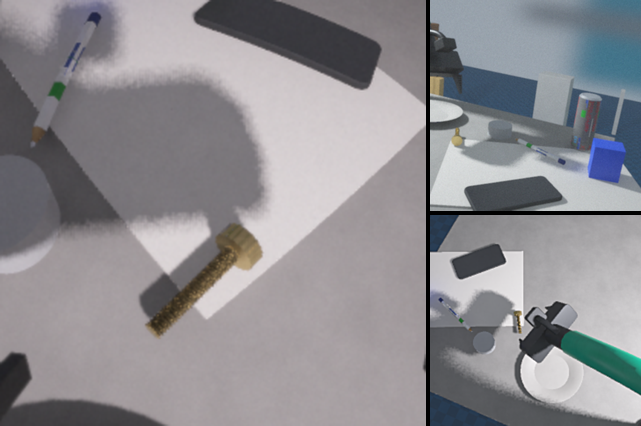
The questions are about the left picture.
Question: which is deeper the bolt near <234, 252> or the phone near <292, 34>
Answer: the phone

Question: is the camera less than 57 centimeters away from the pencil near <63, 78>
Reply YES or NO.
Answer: YES

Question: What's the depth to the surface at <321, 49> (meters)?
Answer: 0.298 meters

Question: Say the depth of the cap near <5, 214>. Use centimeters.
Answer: 18.2 centimeters

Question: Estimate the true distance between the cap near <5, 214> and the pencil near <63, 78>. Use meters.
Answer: 0.118 meters

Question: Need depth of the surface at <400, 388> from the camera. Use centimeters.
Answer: 18.2 centimeters

